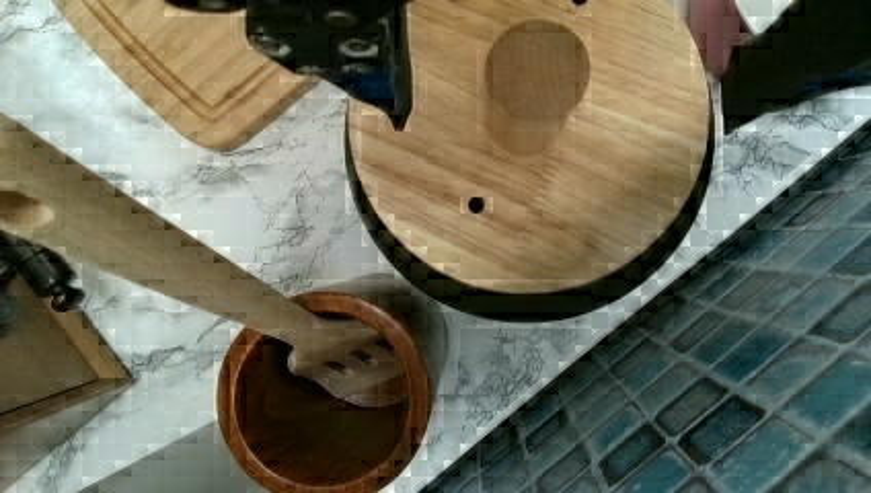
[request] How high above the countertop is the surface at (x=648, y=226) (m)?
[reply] ~0.173 metres
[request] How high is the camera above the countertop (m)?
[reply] ~0.411 metres
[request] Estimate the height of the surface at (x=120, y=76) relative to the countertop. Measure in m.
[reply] ~0.019 metres
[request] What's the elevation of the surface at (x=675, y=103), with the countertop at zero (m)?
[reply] ~0.183 metres
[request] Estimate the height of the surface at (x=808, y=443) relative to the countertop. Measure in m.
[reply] ~0.205 metres
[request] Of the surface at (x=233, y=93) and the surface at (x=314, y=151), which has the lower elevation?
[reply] the surface at (x=314, y=151)
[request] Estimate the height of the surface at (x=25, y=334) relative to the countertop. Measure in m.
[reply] ~0.054 metres
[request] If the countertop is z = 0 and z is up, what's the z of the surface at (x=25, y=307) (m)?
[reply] ~0.044 metres
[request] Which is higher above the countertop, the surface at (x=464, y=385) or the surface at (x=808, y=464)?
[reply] the surface at (x=808, y=464)
